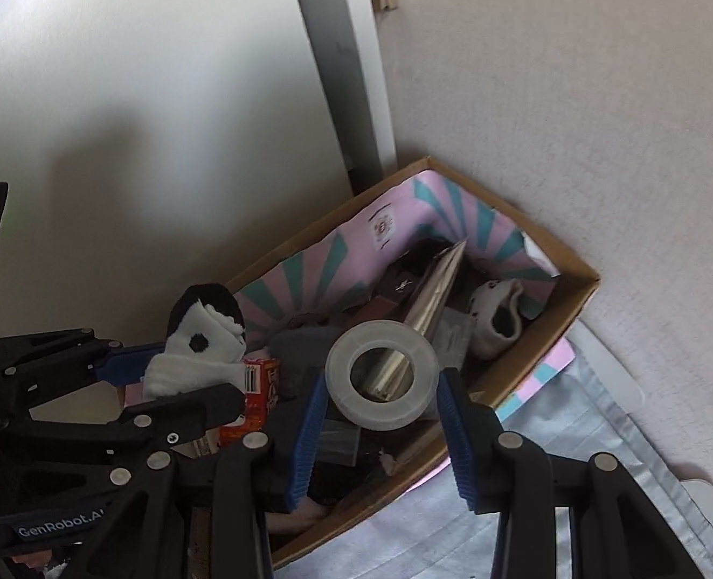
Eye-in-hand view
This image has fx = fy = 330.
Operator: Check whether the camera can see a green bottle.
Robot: no
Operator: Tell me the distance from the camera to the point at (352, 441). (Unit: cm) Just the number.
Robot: 19.6
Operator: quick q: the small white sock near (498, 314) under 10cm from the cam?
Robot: no
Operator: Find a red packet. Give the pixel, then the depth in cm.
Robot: (258, 395), 19.3cm
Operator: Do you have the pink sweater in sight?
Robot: no
